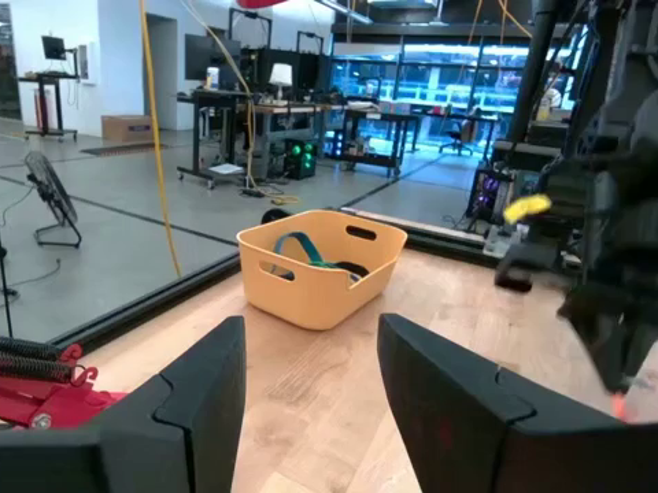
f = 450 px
The forward distance from the fingertips along the tool axis to the workstation at (287, 336) is 29.9 cm.
In the wrist camera image, the vertical offset of the workstation at (287, 336) from the gripper's pointing line is 18.0 cm down.
